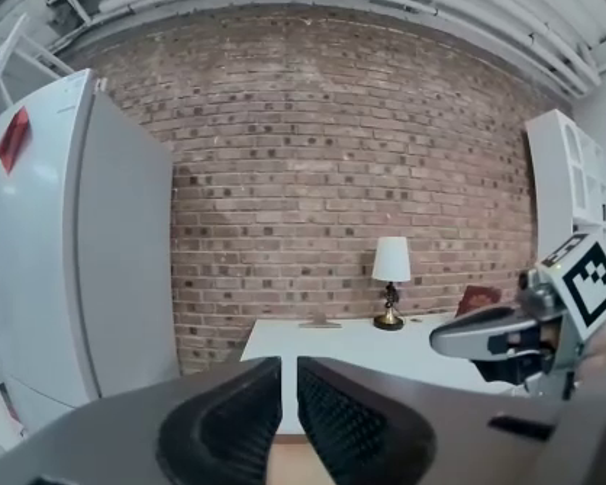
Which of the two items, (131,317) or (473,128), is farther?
(473,128)

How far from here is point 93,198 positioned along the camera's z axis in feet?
1.325

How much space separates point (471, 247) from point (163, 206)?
5.004ft

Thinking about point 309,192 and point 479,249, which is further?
point 479,249

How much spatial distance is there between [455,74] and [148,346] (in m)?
2.126

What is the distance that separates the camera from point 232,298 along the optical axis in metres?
0.939

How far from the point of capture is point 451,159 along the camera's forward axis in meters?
1.028

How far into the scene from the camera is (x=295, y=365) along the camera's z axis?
60.0 centimetres

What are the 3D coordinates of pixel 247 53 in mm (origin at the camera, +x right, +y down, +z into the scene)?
(-277, -1006, 921)

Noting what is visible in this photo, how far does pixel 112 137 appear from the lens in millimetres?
446

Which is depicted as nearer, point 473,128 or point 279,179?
point 279,179

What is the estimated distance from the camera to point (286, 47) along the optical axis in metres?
0.938

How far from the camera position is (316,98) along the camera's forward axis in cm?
95.7

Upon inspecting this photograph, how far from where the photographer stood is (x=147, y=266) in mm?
665

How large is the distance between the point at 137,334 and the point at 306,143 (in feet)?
3.361

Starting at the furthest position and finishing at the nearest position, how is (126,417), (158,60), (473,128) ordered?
(473,128), (158,60), (126,417)

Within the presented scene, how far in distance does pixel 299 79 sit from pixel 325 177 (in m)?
0.536

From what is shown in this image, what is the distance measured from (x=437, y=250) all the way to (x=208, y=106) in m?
1.344

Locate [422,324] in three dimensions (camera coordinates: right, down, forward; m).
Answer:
(0.541, 0.364, 0.887)

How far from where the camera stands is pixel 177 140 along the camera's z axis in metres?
0.901

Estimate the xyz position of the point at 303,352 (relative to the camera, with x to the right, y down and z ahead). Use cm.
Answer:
(0.6, 36.6, 68.1)

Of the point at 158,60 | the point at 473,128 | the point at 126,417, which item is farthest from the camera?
the point at 473,128

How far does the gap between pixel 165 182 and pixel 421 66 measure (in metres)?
1.509
